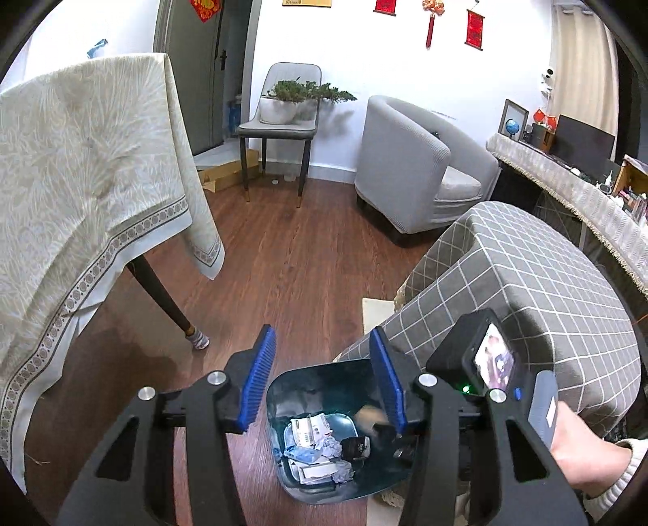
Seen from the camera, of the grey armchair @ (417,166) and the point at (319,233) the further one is the point at (319,233).
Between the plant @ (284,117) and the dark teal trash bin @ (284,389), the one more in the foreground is the dark teal trash bin.
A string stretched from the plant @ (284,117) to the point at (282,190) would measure 18.6 inches.
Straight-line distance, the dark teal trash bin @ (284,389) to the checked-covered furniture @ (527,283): 16.1 inches.
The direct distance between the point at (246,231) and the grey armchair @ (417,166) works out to 31.9 inches.
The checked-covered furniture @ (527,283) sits 8.6 inches from the camera.
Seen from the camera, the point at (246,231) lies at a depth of 43.9 inches.
